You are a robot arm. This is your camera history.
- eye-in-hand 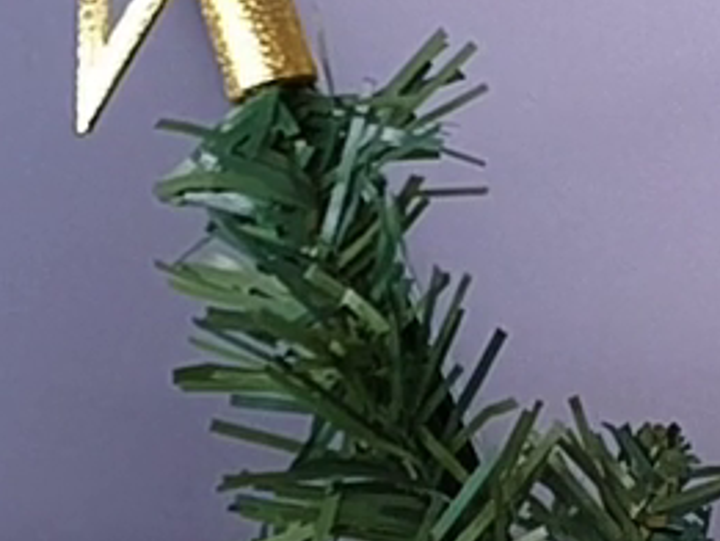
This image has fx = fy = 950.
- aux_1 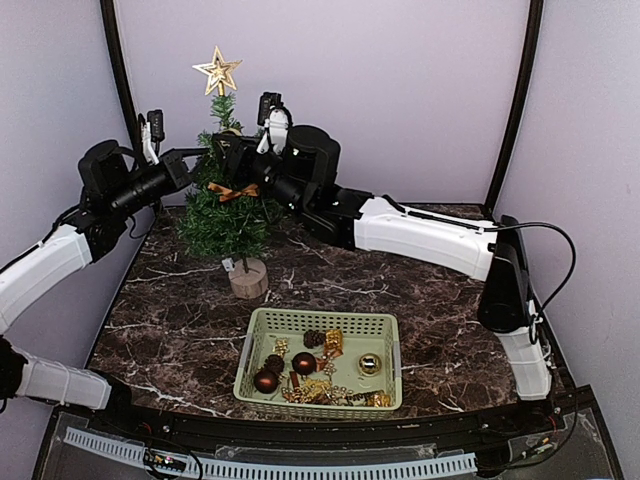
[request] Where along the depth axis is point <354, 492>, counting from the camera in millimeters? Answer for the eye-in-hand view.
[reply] Around 112 mm.
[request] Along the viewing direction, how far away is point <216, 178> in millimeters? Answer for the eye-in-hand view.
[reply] It's 111 mm away.
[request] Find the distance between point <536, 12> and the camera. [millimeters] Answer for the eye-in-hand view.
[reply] Maybe 512 mm.
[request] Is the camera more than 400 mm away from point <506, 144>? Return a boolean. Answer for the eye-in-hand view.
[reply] true
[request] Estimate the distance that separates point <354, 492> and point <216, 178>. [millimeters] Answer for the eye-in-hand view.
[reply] Straight line: 41 mm.
